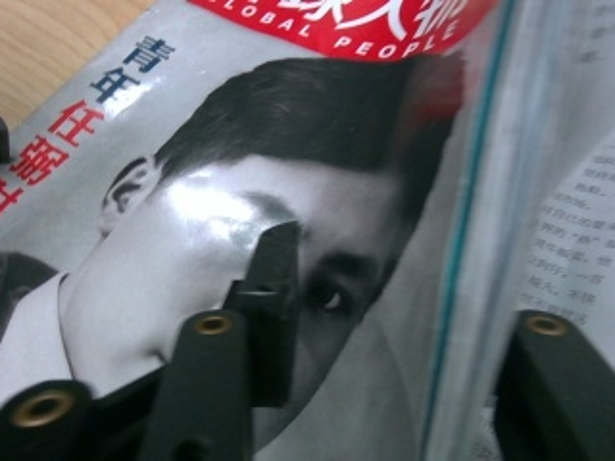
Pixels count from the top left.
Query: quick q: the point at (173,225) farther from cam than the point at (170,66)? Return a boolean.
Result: false
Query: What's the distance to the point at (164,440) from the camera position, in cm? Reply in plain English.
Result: Somewhere near 4.7 cm.
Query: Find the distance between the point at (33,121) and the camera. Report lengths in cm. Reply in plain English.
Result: Somewhere near 16.4 cm.
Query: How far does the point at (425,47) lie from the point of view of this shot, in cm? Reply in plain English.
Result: Looks like 14.7 cm.
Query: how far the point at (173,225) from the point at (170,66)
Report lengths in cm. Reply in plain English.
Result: Somewhere around 7.3 cm.
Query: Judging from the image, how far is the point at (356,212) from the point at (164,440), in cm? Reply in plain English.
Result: Somewhere around 7.4 cm.
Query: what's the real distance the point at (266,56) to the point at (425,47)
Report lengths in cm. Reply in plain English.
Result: Straight line: 6.0 cm.
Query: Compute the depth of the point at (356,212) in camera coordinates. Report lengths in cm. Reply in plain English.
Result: Maybe 10.8 cm.
